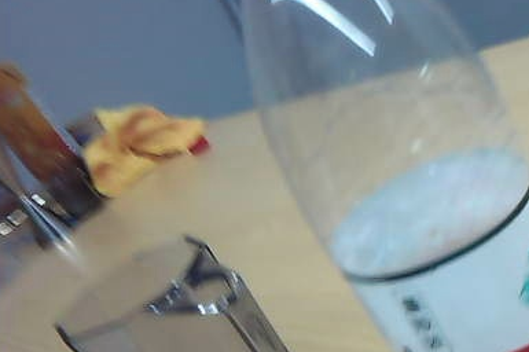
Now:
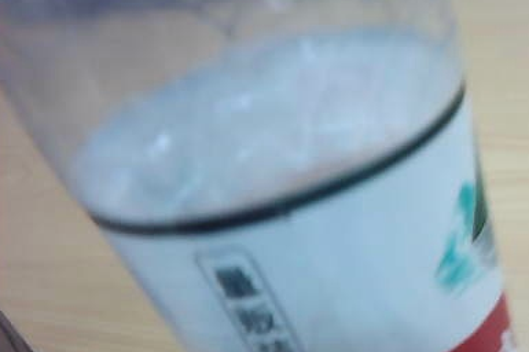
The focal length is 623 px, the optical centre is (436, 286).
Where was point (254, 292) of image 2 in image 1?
[421, 308]
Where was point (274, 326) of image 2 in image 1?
[431, 326]
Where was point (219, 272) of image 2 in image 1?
[403, 299]
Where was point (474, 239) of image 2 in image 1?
out of view
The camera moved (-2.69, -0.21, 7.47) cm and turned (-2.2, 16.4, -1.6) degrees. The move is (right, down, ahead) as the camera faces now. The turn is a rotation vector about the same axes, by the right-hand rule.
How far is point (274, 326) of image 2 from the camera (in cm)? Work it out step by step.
In image 1: (431, 326)
Lens distortion: small
With the camera's turn undone = (431, 326) rotated by (2.2, -16.4, 1.6) degrees = (247, 300)
Parallax in x = 247 − 274 = -27 px
Pixels from centre = 247 − 436 = -189 px
Depth = (focal length × move right − pixels from centre × move ahead) ÷ parallax = (623 × (-2.69) − (-189) × 7.47) ÷ (-27) = (-1675.87 − (-1411.83)) ÷ (-27) = -264.04 ÷ (-27) = 9.8 cm
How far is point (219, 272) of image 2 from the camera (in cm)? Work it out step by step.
In image 1: (403, 299)
Lens distortion: small
With the camera's turn undone = (403, 299) rotated by (2.2, -16.4, 1.6) degrees = (216, 271)
Parallax in x = 216 − 219 = -3 px, too small to triangulate
Depth by eye ≈ 8.7 cm
